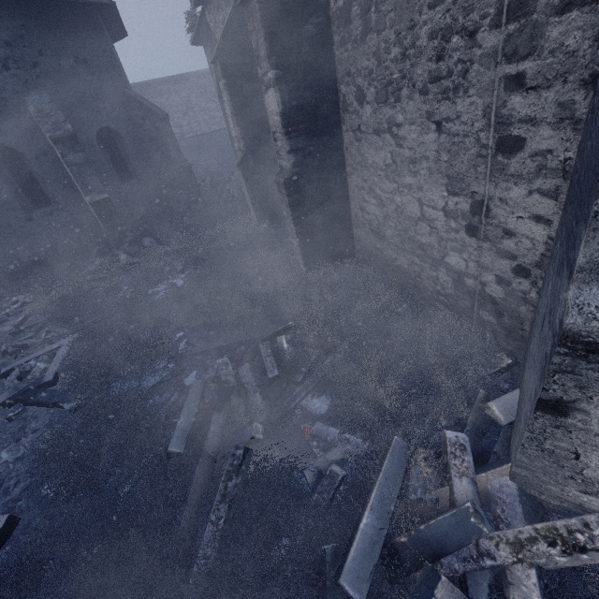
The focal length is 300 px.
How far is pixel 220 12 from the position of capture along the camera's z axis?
905cm

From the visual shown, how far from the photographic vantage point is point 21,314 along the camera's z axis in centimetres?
850

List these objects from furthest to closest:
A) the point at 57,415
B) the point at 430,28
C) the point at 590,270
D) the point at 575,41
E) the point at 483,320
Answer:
the point at 57,415 > the point at 483,320 > the point at 430,28 > the point at 575,41 > the point at 590,270

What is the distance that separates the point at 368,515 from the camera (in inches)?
96.7

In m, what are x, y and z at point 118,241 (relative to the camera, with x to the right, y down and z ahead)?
(-6.14, -1.95, 10.16)

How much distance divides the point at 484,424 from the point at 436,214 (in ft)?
8.37

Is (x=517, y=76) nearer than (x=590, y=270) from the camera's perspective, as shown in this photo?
No

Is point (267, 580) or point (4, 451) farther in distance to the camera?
point (4, 451)

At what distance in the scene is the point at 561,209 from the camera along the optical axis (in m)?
2.59

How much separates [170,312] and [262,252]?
2.64m

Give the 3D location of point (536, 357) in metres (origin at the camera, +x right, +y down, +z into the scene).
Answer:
(1.79, 0.44, 2.26)

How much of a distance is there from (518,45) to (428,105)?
1061mm

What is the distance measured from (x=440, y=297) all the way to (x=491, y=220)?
1.49 metres

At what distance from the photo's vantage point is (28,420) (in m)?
4.82

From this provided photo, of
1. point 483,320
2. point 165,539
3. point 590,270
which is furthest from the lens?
point 483,320

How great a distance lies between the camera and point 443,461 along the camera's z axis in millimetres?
2957

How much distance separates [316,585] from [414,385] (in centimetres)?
223

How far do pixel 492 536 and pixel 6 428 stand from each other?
21.8 feet

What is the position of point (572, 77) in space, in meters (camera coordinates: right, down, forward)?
(2.01, -1.64, 2.20)

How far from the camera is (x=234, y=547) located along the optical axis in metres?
2.53

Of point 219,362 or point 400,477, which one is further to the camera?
point 219,362

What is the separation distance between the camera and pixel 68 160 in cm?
891

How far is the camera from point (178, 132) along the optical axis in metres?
32.9
